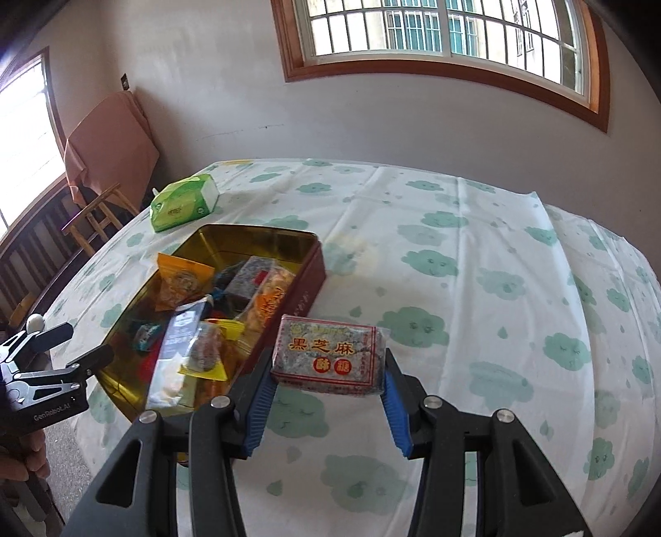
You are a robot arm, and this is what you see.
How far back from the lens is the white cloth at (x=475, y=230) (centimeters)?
Its depth is about 30.7 cm.
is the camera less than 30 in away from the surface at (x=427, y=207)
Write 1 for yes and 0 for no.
1
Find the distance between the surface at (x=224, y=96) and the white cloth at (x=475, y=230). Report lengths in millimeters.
It comes to 1604 mm.
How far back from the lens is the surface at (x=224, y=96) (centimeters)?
114.9 cm, roughly.
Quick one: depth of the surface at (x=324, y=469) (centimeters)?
Roughly 14.8 cm from the viewpoint.
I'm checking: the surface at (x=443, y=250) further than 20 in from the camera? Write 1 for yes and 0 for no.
0
